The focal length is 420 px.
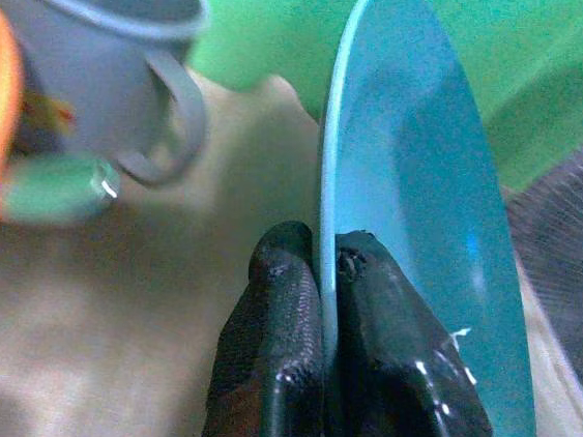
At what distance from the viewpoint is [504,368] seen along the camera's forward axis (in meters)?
0.21

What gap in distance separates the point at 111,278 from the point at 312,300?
0.12 meters

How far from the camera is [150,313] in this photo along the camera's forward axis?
0.16m

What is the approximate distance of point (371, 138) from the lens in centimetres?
16.9

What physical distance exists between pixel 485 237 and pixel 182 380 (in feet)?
0.55

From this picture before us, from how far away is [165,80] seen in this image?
0.471 ft

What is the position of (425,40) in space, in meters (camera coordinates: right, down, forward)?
(0.055, -0.073, 0.171)

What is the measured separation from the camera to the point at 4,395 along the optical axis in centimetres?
12.6

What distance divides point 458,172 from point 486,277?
0.06 metres

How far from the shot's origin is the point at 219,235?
7.91 inches

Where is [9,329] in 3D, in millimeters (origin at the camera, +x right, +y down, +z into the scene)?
(-92, 37, 137)

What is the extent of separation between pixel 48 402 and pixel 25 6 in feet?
0.41

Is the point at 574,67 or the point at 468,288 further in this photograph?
the point at 574,67

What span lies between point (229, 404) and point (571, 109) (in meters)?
0.32

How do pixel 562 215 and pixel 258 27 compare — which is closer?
pixel 258 27

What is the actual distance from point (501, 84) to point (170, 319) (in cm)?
24.7

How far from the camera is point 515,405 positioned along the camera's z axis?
0.659 feet

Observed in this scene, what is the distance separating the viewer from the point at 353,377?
63 mm

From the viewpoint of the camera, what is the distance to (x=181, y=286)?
176 mm

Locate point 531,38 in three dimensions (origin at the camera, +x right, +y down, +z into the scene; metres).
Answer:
(0.143, -0.107, 0.249)

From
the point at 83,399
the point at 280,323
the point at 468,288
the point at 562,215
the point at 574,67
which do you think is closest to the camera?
the point at 280,323

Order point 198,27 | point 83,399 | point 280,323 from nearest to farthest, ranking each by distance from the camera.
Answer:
1. point 280,323
2. point 83,399
3. point 198,27
